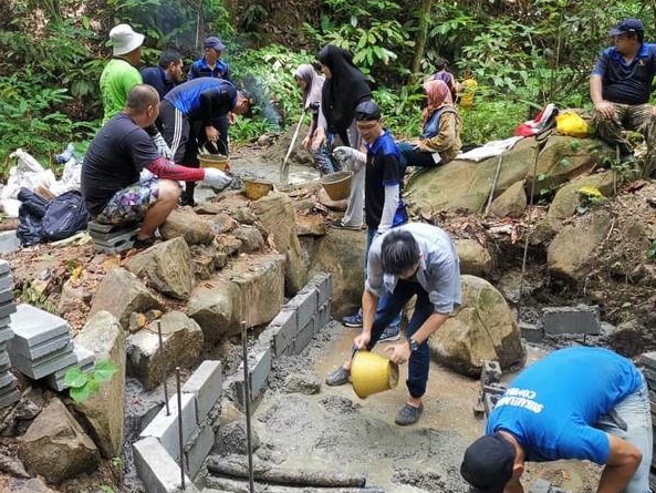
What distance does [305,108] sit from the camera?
664cm

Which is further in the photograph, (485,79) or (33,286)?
(485,79)

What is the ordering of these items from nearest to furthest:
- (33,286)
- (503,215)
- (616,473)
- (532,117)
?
1. (616,473)
2. (33,286)
3. (503,215)
4. (532,117)

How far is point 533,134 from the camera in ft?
23.8

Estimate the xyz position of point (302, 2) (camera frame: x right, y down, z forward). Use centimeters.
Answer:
(-56, -521, 1266)

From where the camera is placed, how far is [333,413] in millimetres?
4256

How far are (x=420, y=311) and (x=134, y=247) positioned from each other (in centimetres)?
224

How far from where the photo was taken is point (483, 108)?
907 cm

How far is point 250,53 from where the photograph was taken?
37.2ft

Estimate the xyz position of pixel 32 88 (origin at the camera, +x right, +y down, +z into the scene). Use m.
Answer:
(-4.62, -2.47, 8.95)

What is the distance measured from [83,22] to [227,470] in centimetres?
866

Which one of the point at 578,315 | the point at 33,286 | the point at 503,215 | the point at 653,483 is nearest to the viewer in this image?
the point at 653,483

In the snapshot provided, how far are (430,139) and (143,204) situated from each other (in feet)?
12.5

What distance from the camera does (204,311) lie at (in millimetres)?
4097

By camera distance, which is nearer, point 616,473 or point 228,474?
point 616,473

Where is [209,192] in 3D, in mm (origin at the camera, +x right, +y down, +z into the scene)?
(-1419, -647, 6959)

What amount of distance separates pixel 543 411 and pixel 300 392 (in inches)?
88.9

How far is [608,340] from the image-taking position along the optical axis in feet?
18.3

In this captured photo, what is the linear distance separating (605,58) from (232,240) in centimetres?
458

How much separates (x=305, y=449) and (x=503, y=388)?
1.52 m

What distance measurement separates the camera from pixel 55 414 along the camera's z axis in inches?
113

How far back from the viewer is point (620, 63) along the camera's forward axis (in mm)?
6553
